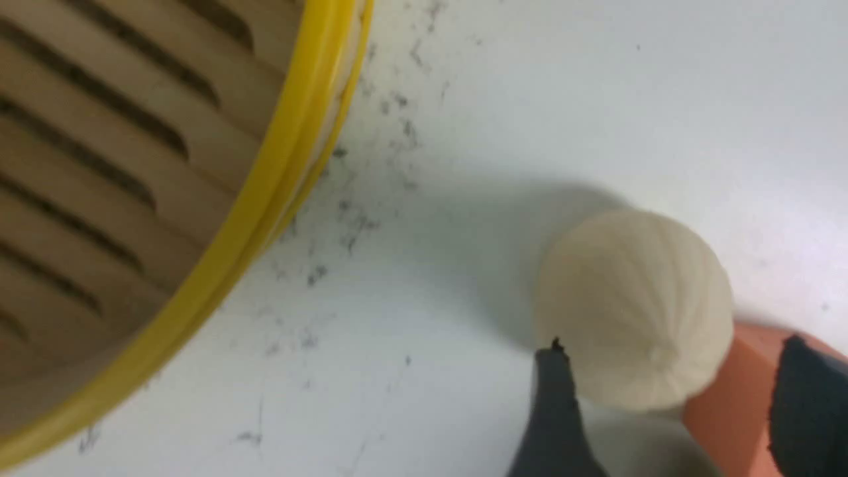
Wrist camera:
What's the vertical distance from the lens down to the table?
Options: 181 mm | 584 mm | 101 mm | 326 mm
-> 181 mm
